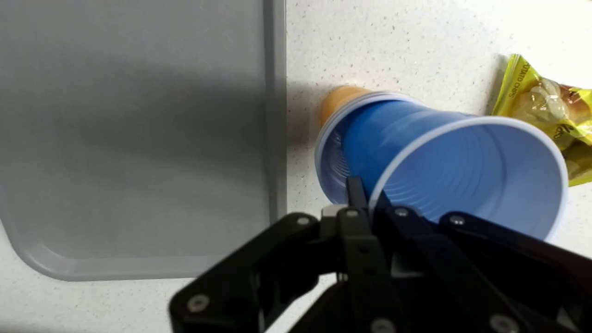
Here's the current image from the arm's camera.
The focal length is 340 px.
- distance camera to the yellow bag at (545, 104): 31 centimeters
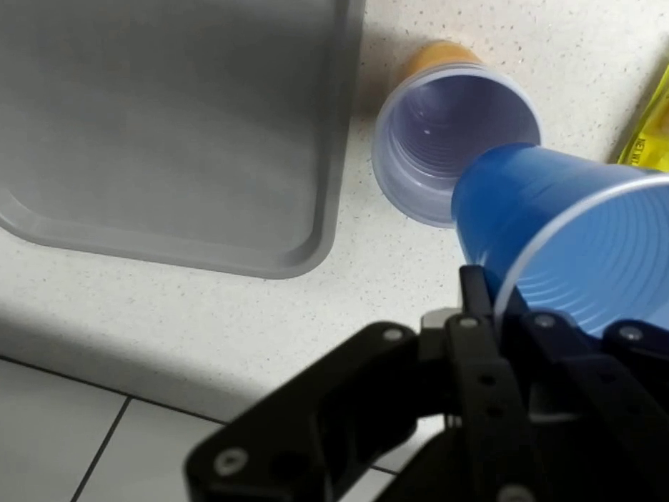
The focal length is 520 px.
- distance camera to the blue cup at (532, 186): 16 centimeters
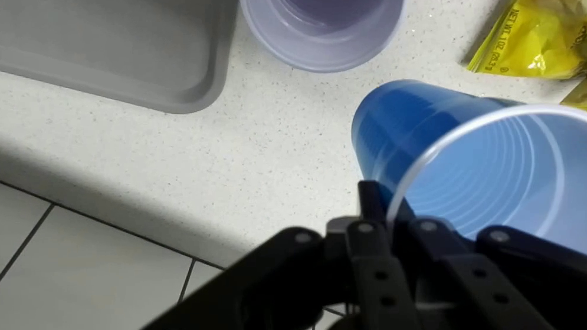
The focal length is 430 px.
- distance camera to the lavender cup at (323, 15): 30 centimeters
